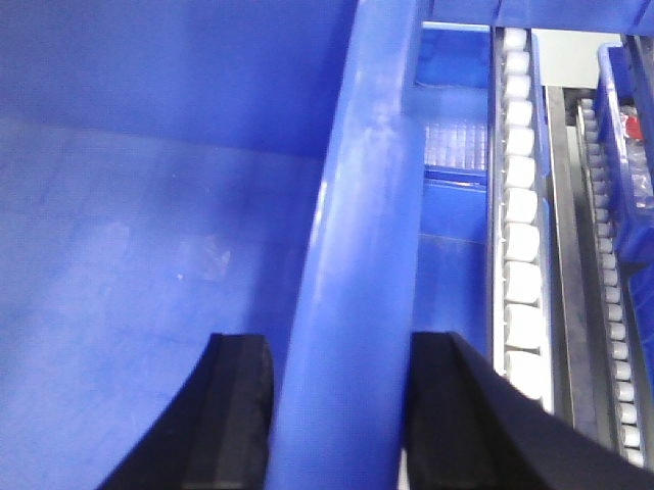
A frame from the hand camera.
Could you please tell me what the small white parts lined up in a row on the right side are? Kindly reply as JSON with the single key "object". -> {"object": "rollers"}
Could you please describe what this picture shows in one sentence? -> A close-up view shows dark gripper fingers on either side of the rim of a blue plastic container, with rows of small white rollers and other blue plastic surfaces to the right.
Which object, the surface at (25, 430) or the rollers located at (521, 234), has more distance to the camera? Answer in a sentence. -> Of the surface at (25, 430) and the rollers located at (521, 234), the one with the larger depth is the rollers located at (521, 234).
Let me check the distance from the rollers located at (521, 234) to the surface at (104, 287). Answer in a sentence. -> From the rollers located at (521, 234) to the surface at (104, 287) it is 31 cm.
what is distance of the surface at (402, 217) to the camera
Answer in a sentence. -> Seen from the camera, the surface at (402, 217) lies at a depth of 11 cm.
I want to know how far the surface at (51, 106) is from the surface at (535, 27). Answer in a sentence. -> Going straight from the surface at (51, 106) to the surface at (535, 27) covers 49 cm.
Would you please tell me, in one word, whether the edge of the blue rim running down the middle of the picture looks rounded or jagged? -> Rounded
